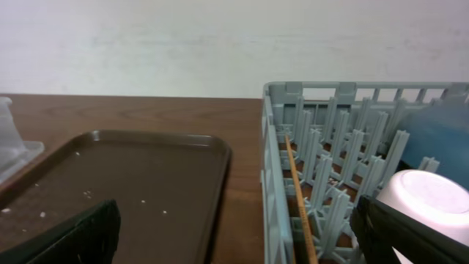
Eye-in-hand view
Q: From the wrist camera, does the brown tray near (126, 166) show up left or right of the gripper?
A: left
Q: The brown tray — how far ahead of the fingertips along the approach axis in cm? Just the number.
A: 25.7
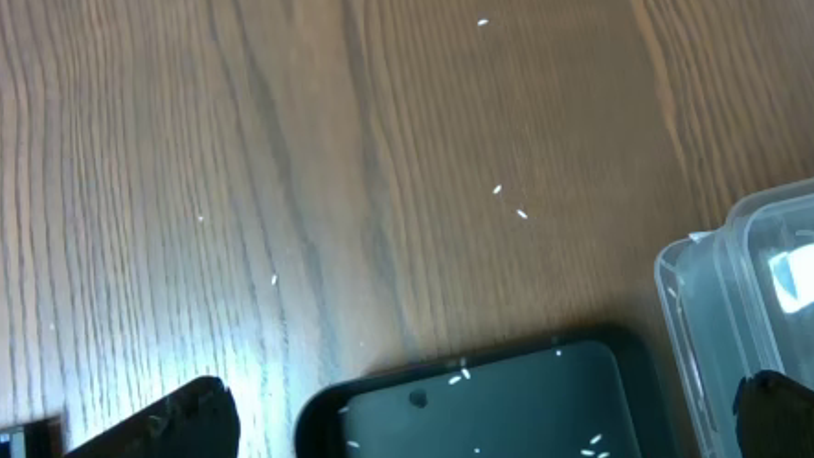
Q: From the wrist camera, does the black tray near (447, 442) show up left or right of the gripper?
A: left
Q: The black tray — how far ahead of the fingertips along the approach axis in cm? Just the number.
A: 16.4
